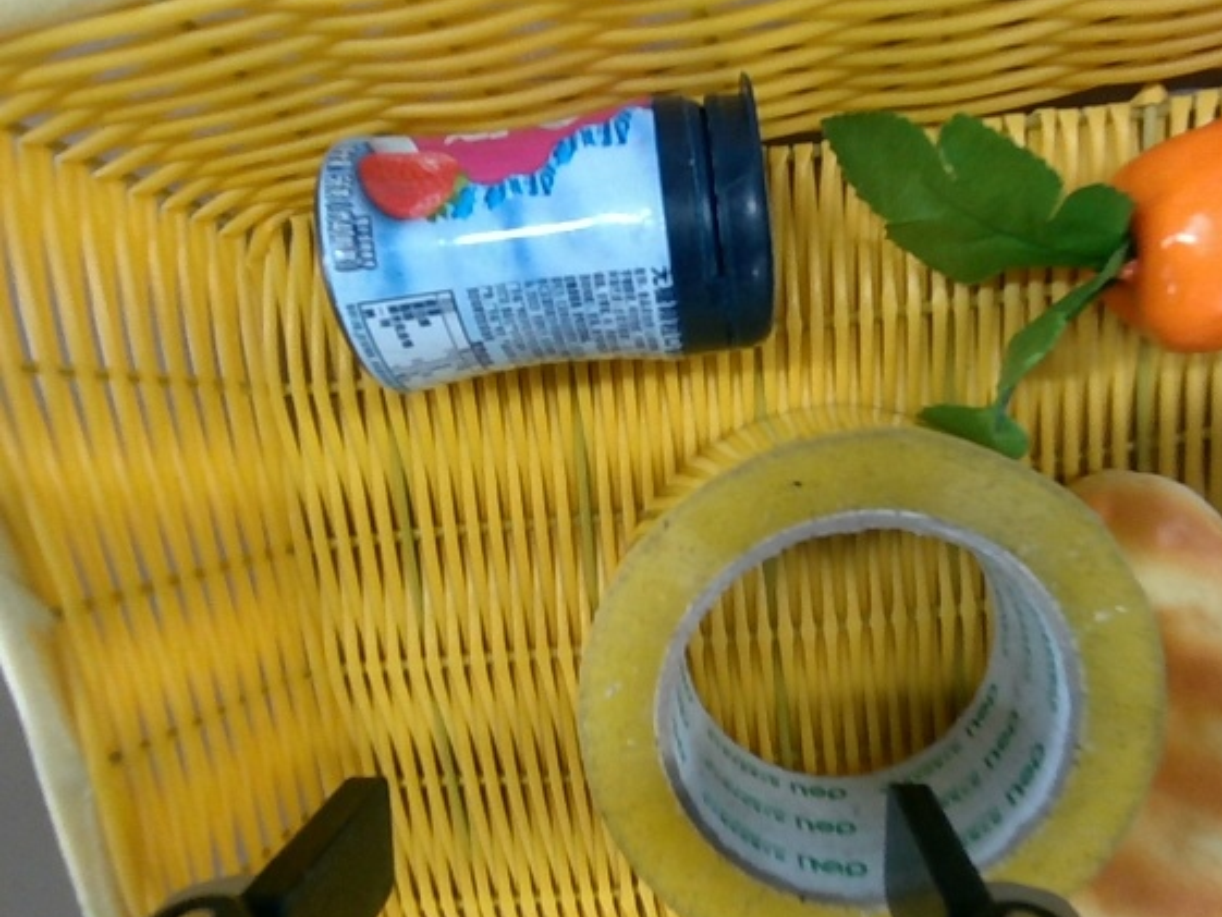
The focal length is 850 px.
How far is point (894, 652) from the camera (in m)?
0.209
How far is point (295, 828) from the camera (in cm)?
20.9
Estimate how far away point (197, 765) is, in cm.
18.6
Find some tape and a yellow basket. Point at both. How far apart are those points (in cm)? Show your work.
Tape: at (763, 850), depth ≈ 17.6 cm
Yellow basket: at (301, 578), depth ≈ 20.9 cm
Offset in the image plane ≈ 12.5 cm
Depth offset = 20.9 − 17.6 = 3.3 cm
Straight-line distance = √(offset in the image plane² + depth offset²) = √(12.5² + 3.3²) = 12.9 cm
